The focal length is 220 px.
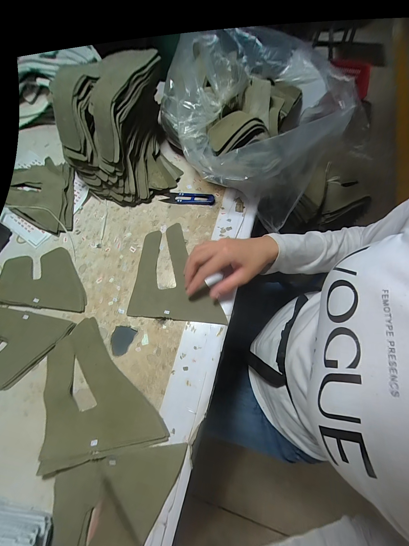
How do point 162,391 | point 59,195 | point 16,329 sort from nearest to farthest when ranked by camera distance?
point 162,391 → point 16,329 → point 59,195

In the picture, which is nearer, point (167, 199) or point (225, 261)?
point (225, 261)

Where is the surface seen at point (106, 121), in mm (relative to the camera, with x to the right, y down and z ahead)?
(-144, -223, 320)

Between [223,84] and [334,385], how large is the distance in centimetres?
41.5

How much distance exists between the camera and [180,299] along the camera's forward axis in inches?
13.20

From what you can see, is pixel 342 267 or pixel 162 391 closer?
pixel 342 267

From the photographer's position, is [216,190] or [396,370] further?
[216,190]

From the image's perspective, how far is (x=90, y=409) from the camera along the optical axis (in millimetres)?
283

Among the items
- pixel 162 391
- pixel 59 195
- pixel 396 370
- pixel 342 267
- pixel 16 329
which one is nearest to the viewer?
pixel 396 370

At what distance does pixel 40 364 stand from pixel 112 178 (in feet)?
1.01

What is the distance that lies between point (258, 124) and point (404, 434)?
0.38 meters

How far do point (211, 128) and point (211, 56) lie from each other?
10.6 cm

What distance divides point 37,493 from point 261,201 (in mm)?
511

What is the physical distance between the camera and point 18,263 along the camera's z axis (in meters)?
0.37

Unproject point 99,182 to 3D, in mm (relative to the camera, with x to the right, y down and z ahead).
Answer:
(-184, -159, 381)

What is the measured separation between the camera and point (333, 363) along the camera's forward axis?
0.668 feet

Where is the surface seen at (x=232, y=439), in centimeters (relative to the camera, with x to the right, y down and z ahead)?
(6.0, 35.3, 45.8)

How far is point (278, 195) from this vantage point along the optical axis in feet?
1.27

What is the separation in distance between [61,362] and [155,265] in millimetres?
194

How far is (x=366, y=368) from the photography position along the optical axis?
7.01 inches

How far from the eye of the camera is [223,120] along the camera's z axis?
1.072 ft

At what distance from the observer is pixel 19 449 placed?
0.888 feet

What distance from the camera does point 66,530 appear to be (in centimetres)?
24.0
